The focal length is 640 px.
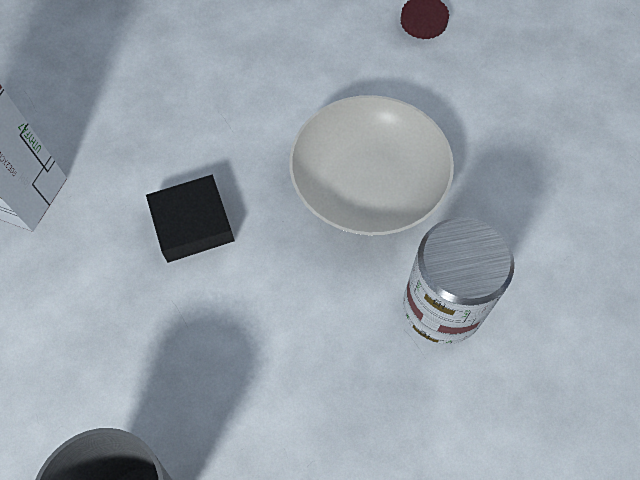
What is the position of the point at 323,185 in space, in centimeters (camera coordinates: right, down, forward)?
(0.3, -5.4, 63.4)

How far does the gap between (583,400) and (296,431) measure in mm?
248

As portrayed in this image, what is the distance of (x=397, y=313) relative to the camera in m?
0.58

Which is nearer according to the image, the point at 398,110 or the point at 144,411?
the point at 144,411

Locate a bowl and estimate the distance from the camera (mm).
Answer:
(371,165), 646 mm

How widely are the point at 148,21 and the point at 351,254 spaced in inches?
14.73

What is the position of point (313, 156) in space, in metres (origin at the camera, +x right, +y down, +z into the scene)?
(-0.007, -0.084, 0.640)

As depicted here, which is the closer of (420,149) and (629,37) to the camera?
(420,149)

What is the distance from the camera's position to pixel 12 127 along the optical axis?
0.54m

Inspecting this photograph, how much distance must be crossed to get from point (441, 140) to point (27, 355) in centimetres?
43.3

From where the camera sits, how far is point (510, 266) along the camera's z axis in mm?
483

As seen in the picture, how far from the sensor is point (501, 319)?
1.901 feet

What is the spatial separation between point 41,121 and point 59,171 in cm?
8.5

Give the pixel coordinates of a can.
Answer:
(457, 279)

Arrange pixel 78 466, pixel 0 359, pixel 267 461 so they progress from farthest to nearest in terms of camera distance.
pixel 0 359, pixel 267 461, pixel 78 466

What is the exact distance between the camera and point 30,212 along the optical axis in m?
0.61

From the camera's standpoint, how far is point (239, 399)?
55.0 cm

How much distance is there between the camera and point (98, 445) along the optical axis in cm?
45.4

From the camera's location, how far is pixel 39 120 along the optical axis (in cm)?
67.9
